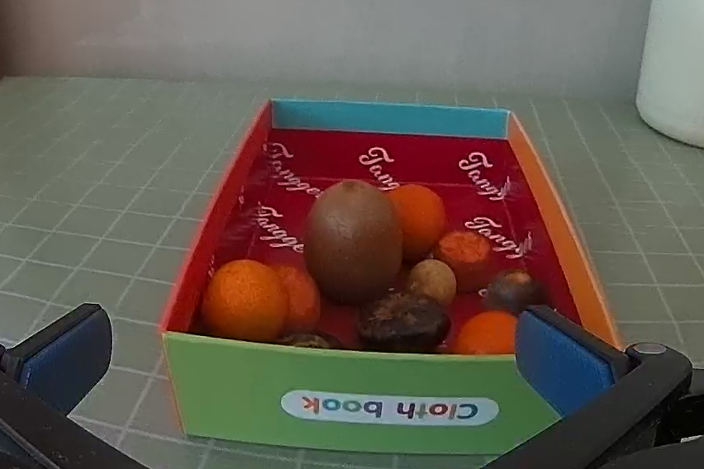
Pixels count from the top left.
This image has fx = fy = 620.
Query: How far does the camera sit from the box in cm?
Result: About 20.8 centimetres
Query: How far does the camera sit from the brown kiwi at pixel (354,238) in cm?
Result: About 28.3 centimetres
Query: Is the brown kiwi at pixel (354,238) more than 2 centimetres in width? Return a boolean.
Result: True
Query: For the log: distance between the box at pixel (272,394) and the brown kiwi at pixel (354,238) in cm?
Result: About 9.5 centimetres
